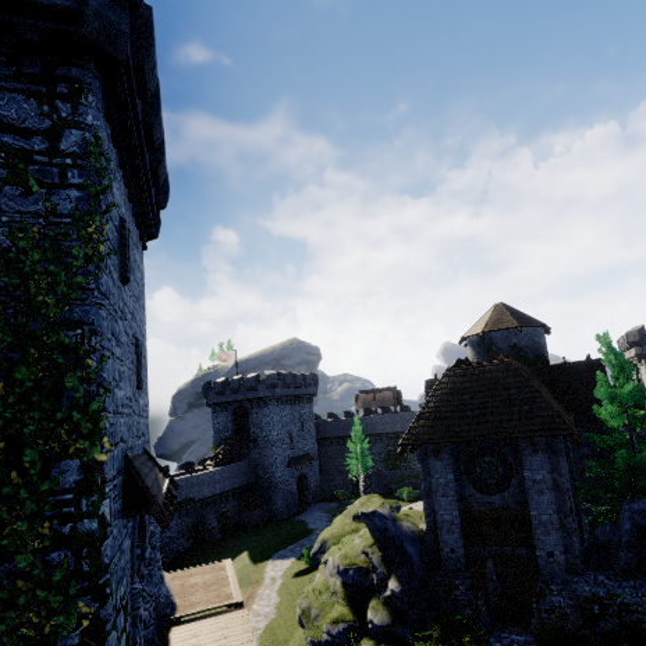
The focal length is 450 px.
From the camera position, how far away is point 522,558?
16.7 meters

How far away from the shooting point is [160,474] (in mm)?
14624

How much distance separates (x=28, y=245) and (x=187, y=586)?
14726 millimetres

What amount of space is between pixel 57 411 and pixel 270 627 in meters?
23.2

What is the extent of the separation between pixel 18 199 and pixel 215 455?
48372 mm

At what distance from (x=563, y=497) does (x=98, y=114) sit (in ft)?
62.0

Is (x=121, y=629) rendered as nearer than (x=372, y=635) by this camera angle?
Yes

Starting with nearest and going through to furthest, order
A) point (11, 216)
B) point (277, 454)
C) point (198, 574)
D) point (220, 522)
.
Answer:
point (11, 216), point (198, 574), point (220, 522), point (277, 454)

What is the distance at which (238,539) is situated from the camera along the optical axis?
45252 mm

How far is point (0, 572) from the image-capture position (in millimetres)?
7463

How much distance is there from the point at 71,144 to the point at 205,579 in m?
16.4

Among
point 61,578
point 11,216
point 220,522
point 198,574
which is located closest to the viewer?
point 61,578

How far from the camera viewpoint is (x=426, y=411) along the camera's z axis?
64.5 feet

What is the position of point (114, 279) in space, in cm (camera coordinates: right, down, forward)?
(-464, -97, 1059)

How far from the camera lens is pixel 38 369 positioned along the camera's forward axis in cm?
814

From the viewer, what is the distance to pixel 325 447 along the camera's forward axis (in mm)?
66679

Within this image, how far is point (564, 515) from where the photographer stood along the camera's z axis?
637 inches

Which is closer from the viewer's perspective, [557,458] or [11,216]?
[11,216]

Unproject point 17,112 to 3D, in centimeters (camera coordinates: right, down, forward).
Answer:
(-566, -393, 903)

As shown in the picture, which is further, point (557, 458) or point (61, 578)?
point (557, 458)

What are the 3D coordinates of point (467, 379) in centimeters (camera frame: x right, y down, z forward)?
(664, 261, 1974)

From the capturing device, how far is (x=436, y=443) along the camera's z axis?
18.5 metres

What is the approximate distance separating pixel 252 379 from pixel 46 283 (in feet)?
158
